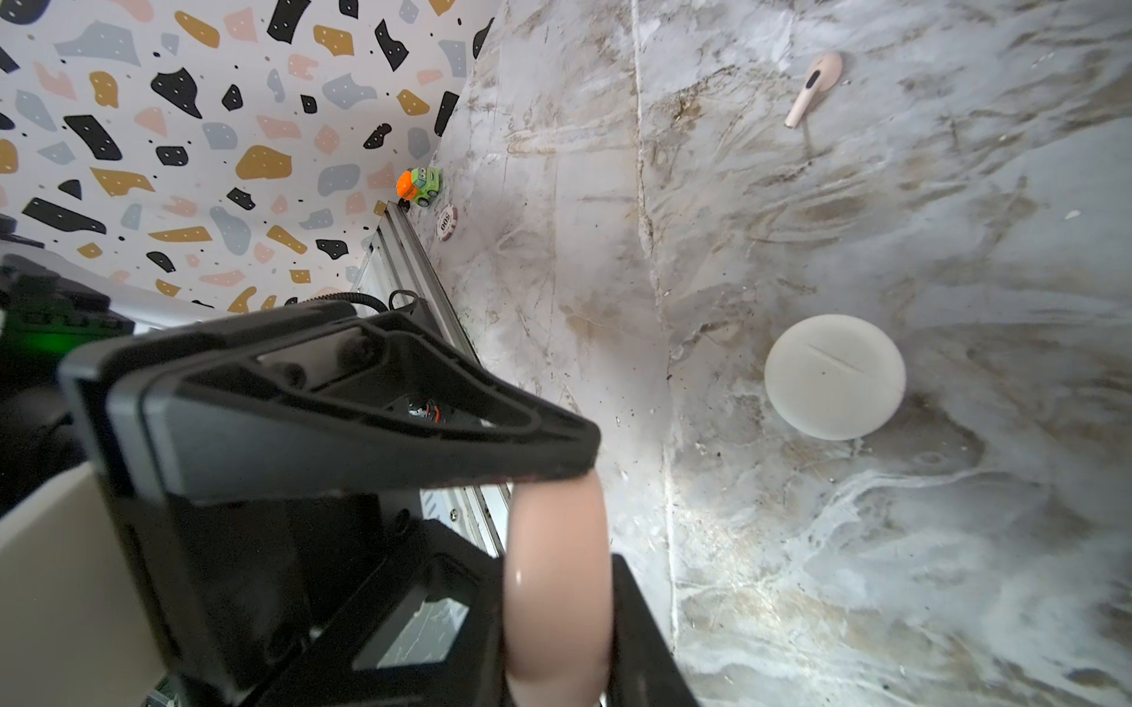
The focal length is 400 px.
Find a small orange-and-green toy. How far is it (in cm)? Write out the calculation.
Pixel: (418, 185)
Edges: (397, 187), (441, 187)
Span in the image = 441 - 397 = 44 px
Physical span ≈ 5.2 cm
Distance from the camera = focal length · physical span / span in the image = 400 · 5.2 / 44 = 47.3 cm
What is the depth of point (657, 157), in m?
0.266
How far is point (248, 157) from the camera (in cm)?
49.2
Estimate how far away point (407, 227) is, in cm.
53.7
